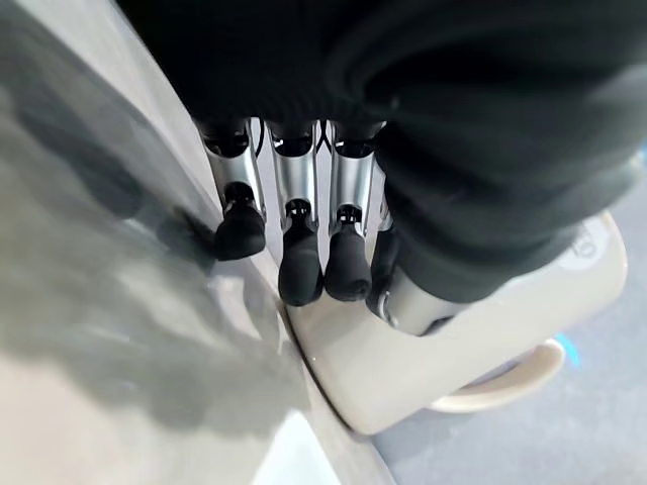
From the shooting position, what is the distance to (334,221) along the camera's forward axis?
145 millimetres

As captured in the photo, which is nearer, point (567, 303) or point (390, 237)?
point (390, 237)

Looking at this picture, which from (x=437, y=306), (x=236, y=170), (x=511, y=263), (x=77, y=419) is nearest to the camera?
(x=77, y=419)

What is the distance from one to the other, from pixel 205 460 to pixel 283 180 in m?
0.11

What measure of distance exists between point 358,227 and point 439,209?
0.08m

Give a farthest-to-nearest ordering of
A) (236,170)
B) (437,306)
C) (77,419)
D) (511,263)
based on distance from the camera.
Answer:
1. (236,170)
2. (437,306)
3. (511,263)
4. (77,419)

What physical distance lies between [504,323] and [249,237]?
0.11 meters

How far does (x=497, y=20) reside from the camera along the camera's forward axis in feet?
0.13

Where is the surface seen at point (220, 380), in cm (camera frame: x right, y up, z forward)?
(-2.5, -2.7, 7.2)

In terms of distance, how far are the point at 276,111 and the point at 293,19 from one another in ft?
0.07

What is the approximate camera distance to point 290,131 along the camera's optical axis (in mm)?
117

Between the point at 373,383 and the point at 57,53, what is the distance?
14.7 centimetres

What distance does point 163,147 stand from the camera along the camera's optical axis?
0.401 ft

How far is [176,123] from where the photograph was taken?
0.530 feet

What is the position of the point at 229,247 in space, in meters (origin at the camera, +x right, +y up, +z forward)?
(-0.035, 0.005, 0.111)

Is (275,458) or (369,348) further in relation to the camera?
(369,348)

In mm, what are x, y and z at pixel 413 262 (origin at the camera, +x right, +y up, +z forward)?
(22, 0, 84)

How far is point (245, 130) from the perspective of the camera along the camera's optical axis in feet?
0.38

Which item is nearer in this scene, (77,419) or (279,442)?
(77,419)

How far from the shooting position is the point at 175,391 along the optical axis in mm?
56

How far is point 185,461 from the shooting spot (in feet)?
0.16

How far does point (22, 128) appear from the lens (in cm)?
5.2

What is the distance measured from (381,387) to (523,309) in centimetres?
6.9
